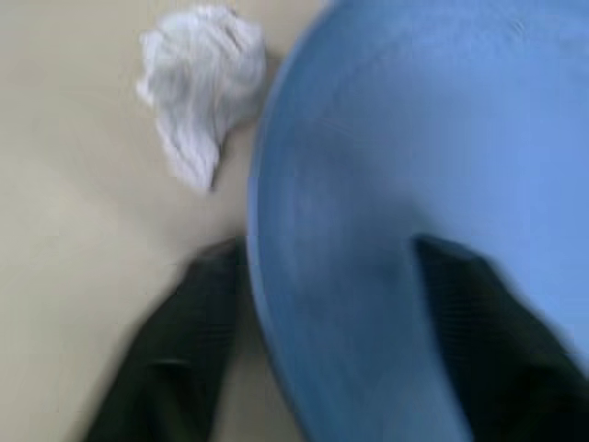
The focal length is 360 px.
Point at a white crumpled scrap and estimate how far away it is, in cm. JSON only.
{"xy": [198, 87], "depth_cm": 11.0}
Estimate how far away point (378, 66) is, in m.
0.121
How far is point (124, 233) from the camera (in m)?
0.103
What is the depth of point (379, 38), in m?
0.119
